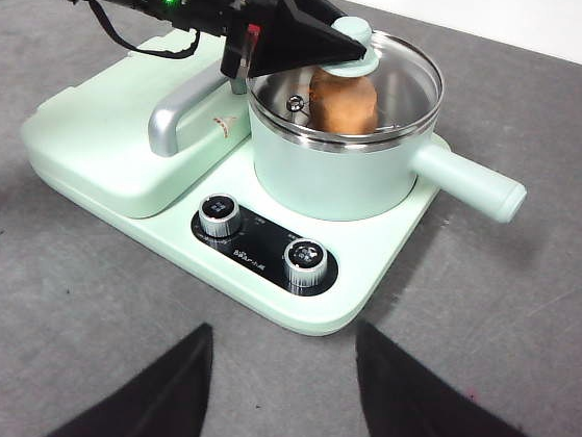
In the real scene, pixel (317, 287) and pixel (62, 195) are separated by 268 millimetres, point to point.
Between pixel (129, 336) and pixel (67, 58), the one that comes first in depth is pixel (129, 336).
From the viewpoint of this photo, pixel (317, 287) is 351 millimetres away.
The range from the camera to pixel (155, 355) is 374 millimetres.
